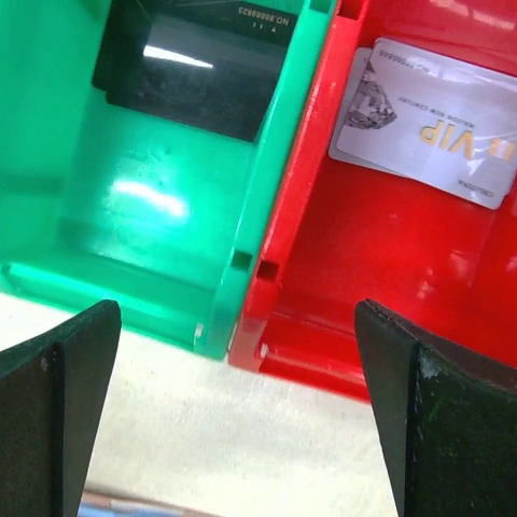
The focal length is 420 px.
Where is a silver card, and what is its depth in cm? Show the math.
Location: (437, 120)
Edges: (418, 181), (457, 61)
Size in the image = sqrt((457 - 418)**2 + (181 - 61)**2) = 126 px
Actual size ~ 5.9 cm
Distance = focal length * actual size / size in the image = 420 * 5.9 / 126 = 19.7 cm
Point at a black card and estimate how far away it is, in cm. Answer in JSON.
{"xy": [191, 59], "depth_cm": 20.9}
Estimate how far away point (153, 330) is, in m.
0.190
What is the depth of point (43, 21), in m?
0.165
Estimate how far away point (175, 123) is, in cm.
21.8
